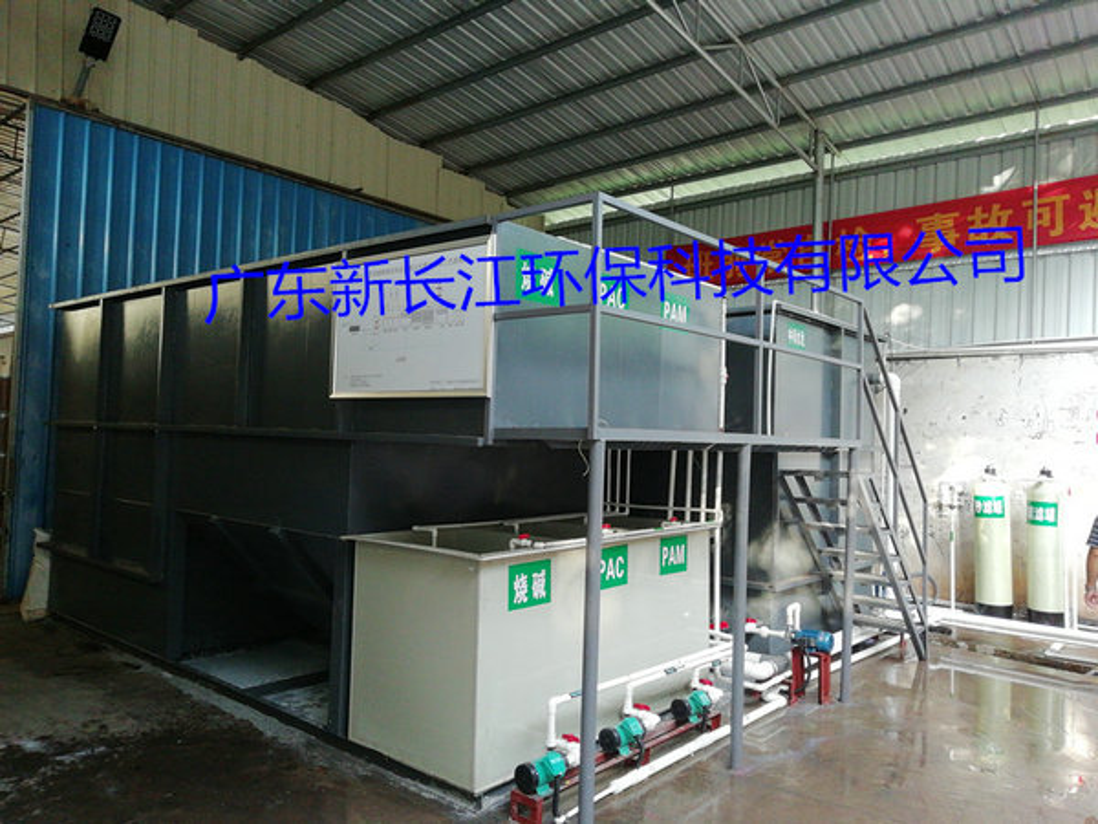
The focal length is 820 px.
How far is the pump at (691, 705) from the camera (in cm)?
440.6
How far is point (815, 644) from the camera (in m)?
5.035
